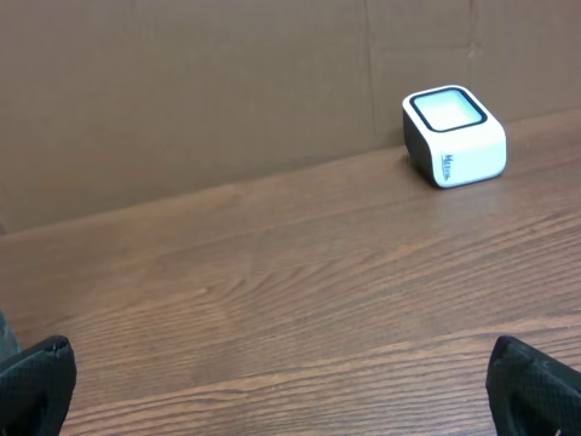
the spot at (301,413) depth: 265mm
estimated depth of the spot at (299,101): 591mm
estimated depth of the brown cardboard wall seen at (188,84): 569mm
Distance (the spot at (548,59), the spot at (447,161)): 285mm
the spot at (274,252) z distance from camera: 438mm
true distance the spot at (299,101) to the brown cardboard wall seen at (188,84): 166mm
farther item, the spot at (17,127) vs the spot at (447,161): the spot at (17,127)
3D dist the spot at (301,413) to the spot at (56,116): 557mm
